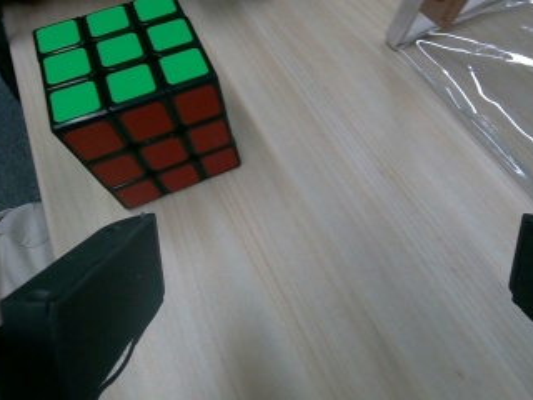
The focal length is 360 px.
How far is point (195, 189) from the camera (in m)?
0.169
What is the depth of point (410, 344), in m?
0.136
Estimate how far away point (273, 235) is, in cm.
15.7
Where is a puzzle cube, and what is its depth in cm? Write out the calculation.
Pixel: (139, 120)
Opposite edges: (50, 127), (217, 80)
Span in the image = sqrt((217 - 50)**2 + (127 - 80)**2) = 173 px
Actual span ~ 5.5 cm
Distance = focal length * actual span / span in the image = 360 * 5.5 / 173 = 11.4 cm
